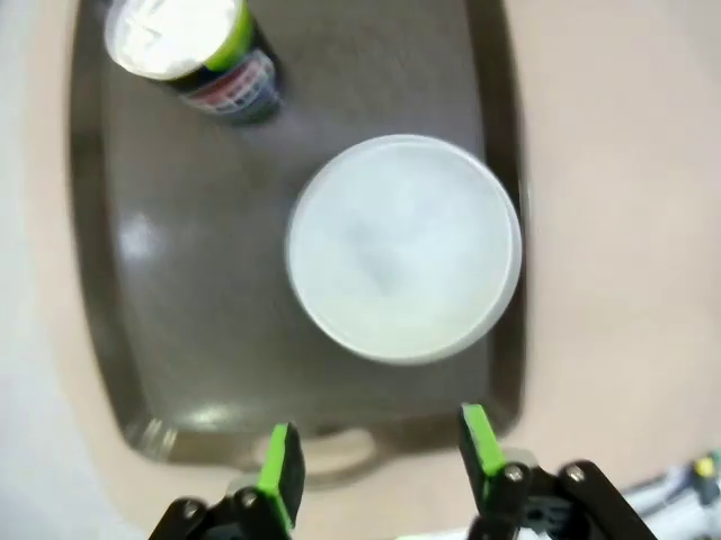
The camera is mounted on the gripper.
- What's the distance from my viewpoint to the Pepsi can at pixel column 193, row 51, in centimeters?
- The depth is 12.2 cm.
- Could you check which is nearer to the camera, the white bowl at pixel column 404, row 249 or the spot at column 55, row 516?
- The white bowl at pixel column 404, row 249 is in front.
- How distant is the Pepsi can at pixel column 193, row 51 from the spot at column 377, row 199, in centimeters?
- approx 10.9 cm
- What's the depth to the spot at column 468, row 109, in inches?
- About 9.0 in.
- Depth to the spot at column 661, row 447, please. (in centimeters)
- Close to 29.6 cm.
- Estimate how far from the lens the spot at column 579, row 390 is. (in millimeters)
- Maybe 276 mm.
